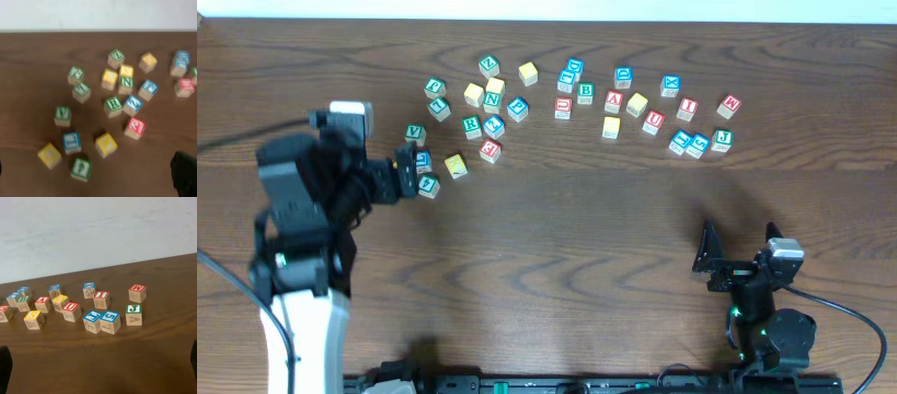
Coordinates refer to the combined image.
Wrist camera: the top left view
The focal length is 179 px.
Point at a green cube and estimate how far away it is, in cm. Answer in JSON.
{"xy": [80, 168], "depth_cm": 31.2}
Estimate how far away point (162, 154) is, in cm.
35.9
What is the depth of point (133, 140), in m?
0.371
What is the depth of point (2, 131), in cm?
37.1
